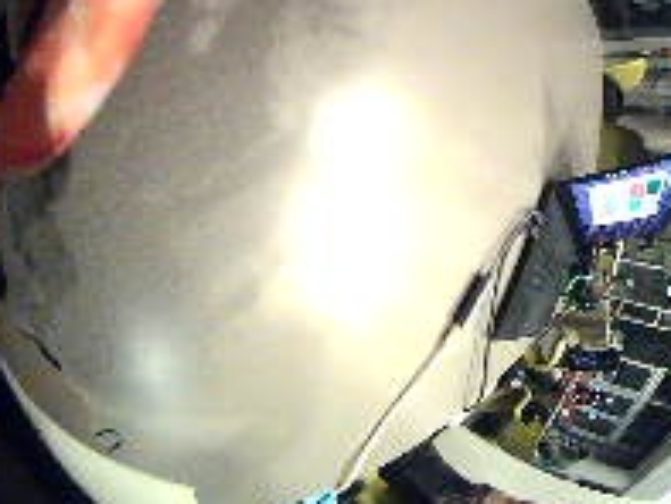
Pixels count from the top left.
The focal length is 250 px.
What distance is the point at 287,366 from the camera at?
Options: 17.1 centimetres | 35.7 centimetres
17.1 centimetres
i need the depth for the point at 216,182
Options: 21.7 centimetres | 40.7 centimetres | 76.5 centimetres | 11.6 centimetres
11.6 centimetres
How much further from the camera does the point at 621,103 appear to be than the point at 315,148?
Options: 10.6 centimetres | 65.8 centimetres | 35.8 centimetres | 19.5 centimetres
65.8 centimetres
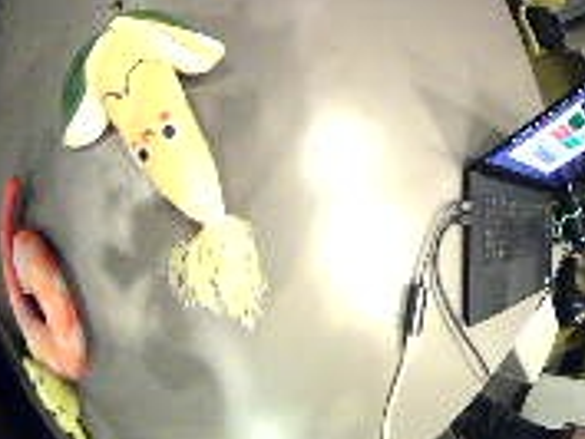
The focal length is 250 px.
What distance is the point at 335,302 from the camera at?
Options: 16.9 centimetres | 25.8 centimetres
25.8 centimetres
i need the depth for the point at 325,193
Options: 37.8 centimetres | 17.4 centimetres | 25.6 centimetres | 11.8 centimetres
25.6 centimetres
